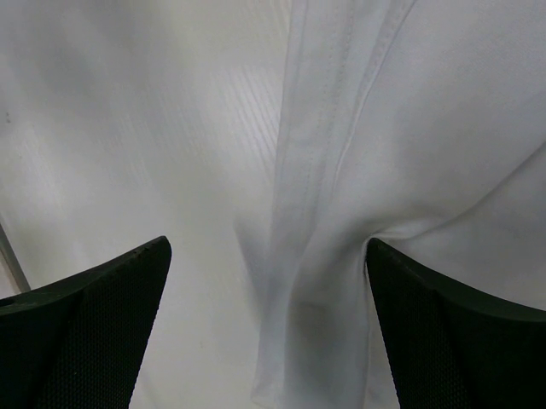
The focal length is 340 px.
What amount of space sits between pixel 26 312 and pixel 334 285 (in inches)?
5.34

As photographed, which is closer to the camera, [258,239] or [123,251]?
[258,239]

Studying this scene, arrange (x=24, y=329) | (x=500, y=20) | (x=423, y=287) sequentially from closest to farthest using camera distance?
(x=24, y=329) < (x=423, y=287) < (x=500, y=20)

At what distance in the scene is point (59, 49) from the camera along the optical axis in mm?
221

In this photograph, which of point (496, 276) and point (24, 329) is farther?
point (496, 276)

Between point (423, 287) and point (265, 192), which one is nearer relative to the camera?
point (423, 287)

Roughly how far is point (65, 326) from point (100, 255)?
208 mm

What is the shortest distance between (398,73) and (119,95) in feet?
0.550

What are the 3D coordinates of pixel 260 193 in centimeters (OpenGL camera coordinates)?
(-1.1, 0.5, -18.6)

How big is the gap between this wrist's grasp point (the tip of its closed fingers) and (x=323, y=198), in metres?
0.042

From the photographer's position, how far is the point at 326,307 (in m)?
0.181

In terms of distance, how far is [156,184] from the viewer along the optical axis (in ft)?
0.711

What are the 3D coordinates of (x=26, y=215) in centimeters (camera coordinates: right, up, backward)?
(-22.5, -1.2, -29.3)

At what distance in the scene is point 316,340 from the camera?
0.624 feet

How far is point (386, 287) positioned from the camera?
119 mm

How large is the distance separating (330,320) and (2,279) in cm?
33.7

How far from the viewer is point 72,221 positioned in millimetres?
266

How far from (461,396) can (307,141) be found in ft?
0.400

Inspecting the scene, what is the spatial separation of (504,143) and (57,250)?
1.078ft

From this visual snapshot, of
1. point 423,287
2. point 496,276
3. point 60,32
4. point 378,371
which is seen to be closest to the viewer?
point 423,287

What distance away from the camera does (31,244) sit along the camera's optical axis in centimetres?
30.3

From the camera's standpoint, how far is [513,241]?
0.140 m

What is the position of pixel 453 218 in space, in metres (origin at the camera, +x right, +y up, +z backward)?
(0.075, -0.007, -0.145)

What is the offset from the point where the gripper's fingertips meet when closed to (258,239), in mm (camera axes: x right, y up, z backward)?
(-7, -3, -46)

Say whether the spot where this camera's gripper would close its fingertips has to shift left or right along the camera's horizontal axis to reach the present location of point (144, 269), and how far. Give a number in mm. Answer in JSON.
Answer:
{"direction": "left", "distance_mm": 44}

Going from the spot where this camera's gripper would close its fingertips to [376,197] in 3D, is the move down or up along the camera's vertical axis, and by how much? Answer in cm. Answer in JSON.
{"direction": "up", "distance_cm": 2.1}

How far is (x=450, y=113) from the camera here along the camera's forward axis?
0.137m
